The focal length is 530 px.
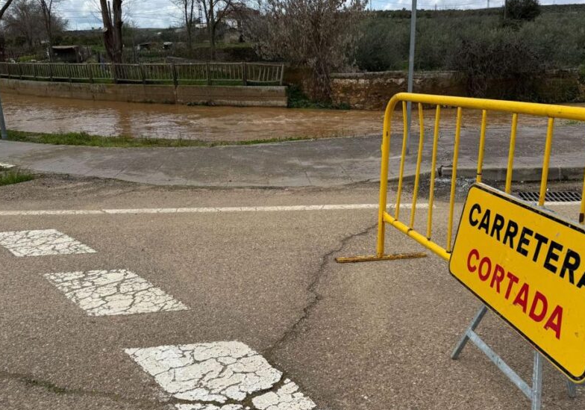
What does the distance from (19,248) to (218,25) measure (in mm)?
33457

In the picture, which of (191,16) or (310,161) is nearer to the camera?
(310,161)

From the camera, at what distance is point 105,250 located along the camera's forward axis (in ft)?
15.3

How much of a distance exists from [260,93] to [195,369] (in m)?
17.6

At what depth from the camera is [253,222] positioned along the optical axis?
539 centimetres

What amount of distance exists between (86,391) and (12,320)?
1.11 metres

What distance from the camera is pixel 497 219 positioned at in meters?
2.69

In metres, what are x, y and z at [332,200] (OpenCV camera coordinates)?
(0.47, -0.05, 6.20)

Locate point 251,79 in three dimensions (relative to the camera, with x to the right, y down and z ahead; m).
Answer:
(-1.58, -4.79, 20.13)

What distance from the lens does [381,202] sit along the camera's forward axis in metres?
4.31

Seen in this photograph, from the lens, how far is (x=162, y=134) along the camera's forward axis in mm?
14749

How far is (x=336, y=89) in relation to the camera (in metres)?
18.8

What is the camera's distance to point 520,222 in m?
2.51

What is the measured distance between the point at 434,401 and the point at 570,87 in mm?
18608

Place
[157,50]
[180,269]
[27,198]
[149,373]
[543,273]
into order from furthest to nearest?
1. [157,50]
2. [27,198]
3. [180,269]
4. [149,373]
5. [543,273]

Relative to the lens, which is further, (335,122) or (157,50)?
(157,50)

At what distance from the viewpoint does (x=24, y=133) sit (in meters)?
13.0

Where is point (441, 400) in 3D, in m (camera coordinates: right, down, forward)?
(0.72, 0.95, 2.55)

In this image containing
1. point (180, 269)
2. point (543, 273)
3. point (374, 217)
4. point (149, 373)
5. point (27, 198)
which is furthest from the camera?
point (27, 198)

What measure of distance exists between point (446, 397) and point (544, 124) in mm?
11774

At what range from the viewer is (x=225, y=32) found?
39060 mm

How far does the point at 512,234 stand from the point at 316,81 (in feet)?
56.6
